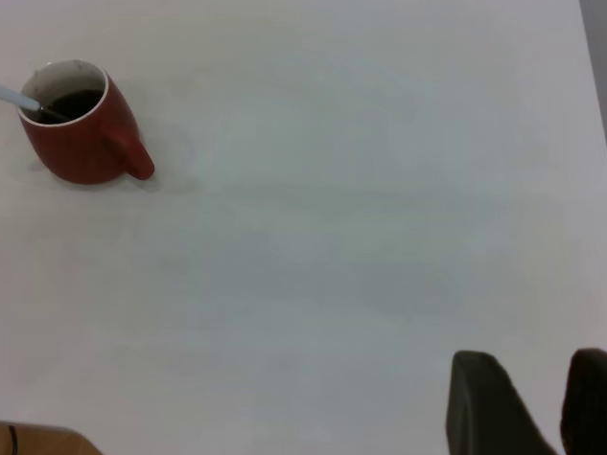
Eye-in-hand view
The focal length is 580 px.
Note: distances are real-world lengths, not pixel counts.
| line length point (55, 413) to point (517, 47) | 598 mm |
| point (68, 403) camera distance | 471 mm |
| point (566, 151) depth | 595 mm |
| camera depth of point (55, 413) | 467 mm |
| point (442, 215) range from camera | 558 mm |
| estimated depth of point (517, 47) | 669 mm |
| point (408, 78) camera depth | 647 mm |
